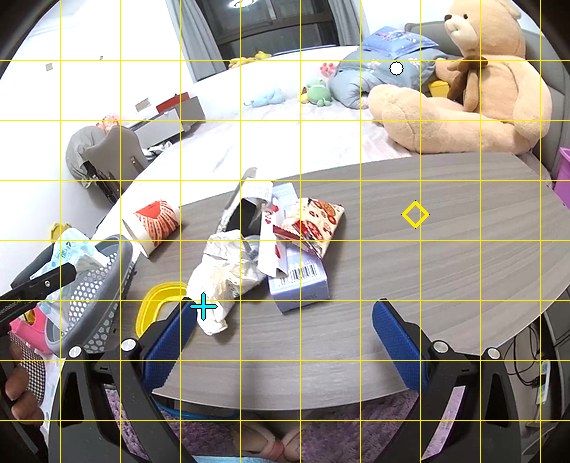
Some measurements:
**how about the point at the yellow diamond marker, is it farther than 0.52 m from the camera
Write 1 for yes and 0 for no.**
0

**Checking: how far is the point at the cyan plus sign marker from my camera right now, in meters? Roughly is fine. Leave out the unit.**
0.17

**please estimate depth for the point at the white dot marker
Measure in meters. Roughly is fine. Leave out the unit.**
0.69

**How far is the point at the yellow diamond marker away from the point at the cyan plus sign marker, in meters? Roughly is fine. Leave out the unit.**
0.24

